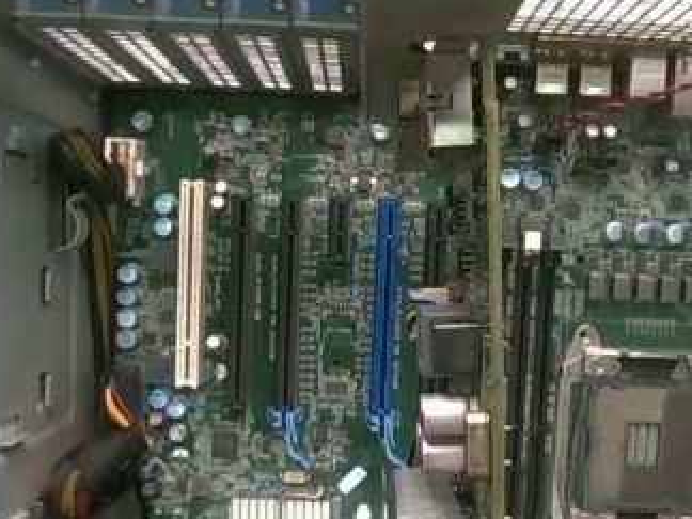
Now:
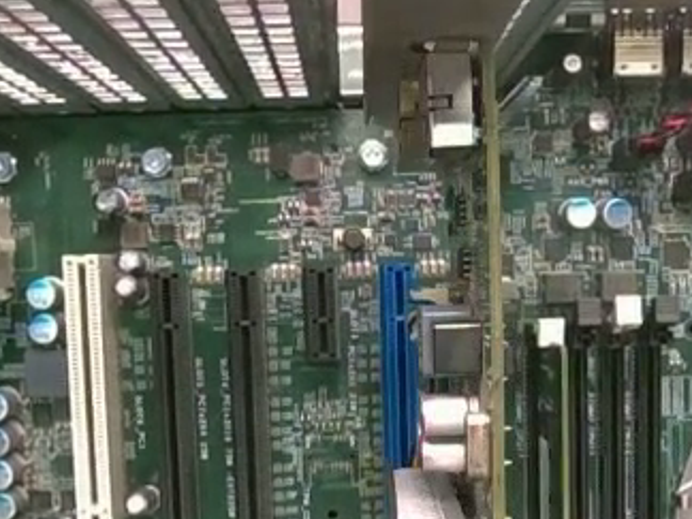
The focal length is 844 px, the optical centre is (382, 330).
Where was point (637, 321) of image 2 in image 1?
[538, 248]
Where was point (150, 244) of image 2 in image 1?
[233, 178]
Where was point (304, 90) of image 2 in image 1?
[339, 87]
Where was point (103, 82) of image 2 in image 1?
[221, 74]
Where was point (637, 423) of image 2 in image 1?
[537, 318]
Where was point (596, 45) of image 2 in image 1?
[527, 72]
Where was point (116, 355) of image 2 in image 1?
[207, 247]
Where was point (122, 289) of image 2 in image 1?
[216, 204]
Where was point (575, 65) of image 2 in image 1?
[512, 83]
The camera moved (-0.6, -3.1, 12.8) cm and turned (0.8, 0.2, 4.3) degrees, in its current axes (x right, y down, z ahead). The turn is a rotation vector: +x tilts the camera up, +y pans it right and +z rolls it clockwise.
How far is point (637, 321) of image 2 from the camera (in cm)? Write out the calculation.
Same point in image 1: (538, 248)
Lens distortion: small
Without the rotation = (538, 248) rotated by (-0.8, -0.2, -4.3) degrees = (529, 249)
Shift in x = 529 − 637 = -108 px
Pixels from centre = 529 − 382 = 147 px
Depth = (focal length × move right − pixels from centre × move ahead) ÷ shift = (844 × (-0.6) − 147 × 12.8) ÷ (-108) = (-506.4 − 1881.6) ÷ (-108) = -2388 ÷ (-108) = 22.1 cm
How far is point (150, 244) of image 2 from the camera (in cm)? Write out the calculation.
Same point in image 1: (233, 178)
Lens distortion: small
Without the rotation = (233, 178) rotated by (-0.8, -0.2, -4.3) degrees = (220, 202)
Shift in x = 220 − 150 = 70 px
Pixels from centre = 220 − 382 = -162 px
Depth = (focal length × move right − pixels from centre × move ahead) ÷ shift = (844 × (-0.6) − (-162) × 12.8) ÷ 70 = (-506.4 − (-2073.6)) ÷ 70 = 1567.2 ÷ 70 = 22.4 cm
